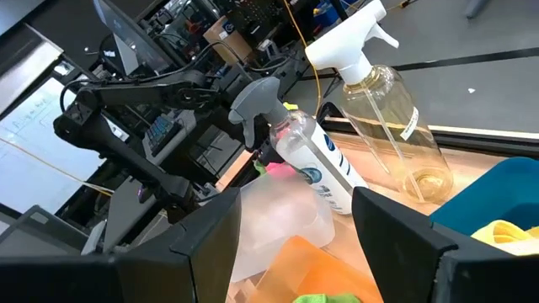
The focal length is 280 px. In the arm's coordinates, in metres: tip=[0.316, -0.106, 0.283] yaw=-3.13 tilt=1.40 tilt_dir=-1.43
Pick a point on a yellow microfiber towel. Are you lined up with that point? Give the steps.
Yellow microfiber towel: pixel (502, 235)
Spot straight below the gripper: below the picture
Offset right in the picture ≈ 0.080 m
Offset up in the picture ≈ 0.092 m
Picture right, in the arm's axes = (cos(yaw), sin(yaw)) = (cos(-3.13), sin(-3.13)) = (-1.000, -0.012)
Picture up, in the arm's axes = (-sin(yaw), cos(yaw)) = (0.012, -1.000)
Move = offset right · picture right + offset up · picture up = 0.080 · (-1.000, -0.012) + 0.092 · (0.012, -1.000) = (-0.079, -0.093) m
Target = tip + move = (0.316, -0.106) + (-0.079, -0.093) = (0.237, -0.199) m
Length of the move = √((-0.079)² + (-0.093)²) = 0.122 m
Lined up (within 0.02 m)? 0.122 ≥ 0.02, so no
